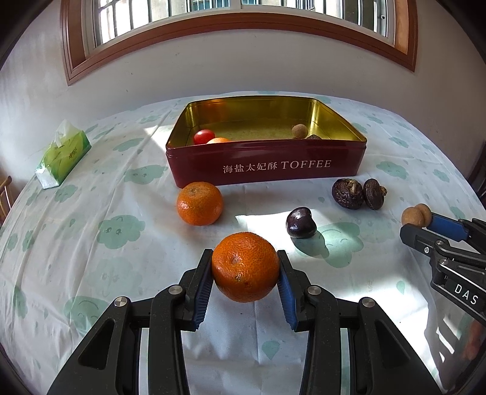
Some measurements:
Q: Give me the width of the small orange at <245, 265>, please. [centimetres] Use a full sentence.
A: From the image, the width of the small orange at <245, 265> is estimated at 3.8 cm.
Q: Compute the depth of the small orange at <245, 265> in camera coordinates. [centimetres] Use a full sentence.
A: The camera is separated from the small orange at <245, 265> by 9.4 cm.
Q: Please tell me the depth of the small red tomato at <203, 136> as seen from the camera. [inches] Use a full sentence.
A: From the lens, the small red tomato at <203, 136> is about 9.3 in away.
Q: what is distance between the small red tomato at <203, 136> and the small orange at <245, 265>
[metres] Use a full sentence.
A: The estimated distance from the small orange at <245, 265> to the small red tomato at <203, 136> is 0.197 m.
